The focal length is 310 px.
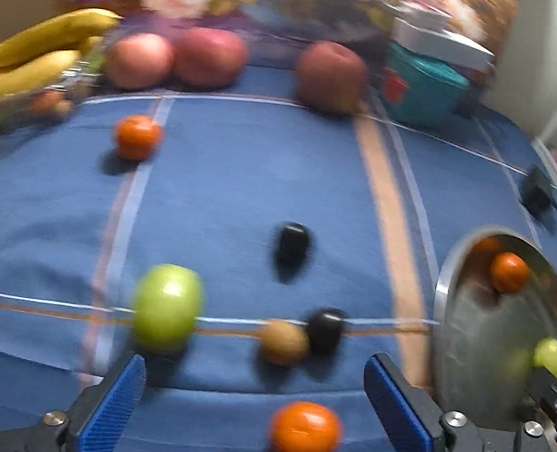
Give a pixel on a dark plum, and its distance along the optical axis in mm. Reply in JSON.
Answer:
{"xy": [325, 329], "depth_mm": 165}

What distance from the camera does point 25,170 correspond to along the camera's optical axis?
0.700 ft

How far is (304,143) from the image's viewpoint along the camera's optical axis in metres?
0.274

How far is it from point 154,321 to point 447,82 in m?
0.357

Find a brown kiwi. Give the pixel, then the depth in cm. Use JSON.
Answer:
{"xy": [284, 342], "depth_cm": 15.8}

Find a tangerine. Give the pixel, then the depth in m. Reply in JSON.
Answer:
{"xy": [304, 432], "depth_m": 0.125}

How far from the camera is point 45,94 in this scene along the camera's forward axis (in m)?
0.226

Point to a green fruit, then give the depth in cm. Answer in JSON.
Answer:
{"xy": [169, 307], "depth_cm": 14.4}

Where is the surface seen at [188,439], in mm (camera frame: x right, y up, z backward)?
(-48, -116, -134)

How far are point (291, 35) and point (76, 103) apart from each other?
0.257 meters

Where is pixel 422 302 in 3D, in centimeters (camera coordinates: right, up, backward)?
(10.9, -5.4, -20.7)

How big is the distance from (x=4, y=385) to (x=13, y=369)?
1.4 cm

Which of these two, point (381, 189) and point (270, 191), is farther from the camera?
point (381, 189)

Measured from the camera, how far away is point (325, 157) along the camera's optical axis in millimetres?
269

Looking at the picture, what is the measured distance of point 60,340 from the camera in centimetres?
14.7

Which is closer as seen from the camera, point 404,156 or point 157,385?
point 157,385

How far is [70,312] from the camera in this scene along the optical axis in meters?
0.159

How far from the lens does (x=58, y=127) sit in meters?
0.247

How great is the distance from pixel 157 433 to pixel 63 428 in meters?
0.101

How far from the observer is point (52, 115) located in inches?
9.58

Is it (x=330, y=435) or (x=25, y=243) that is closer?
(x=330, y=435)
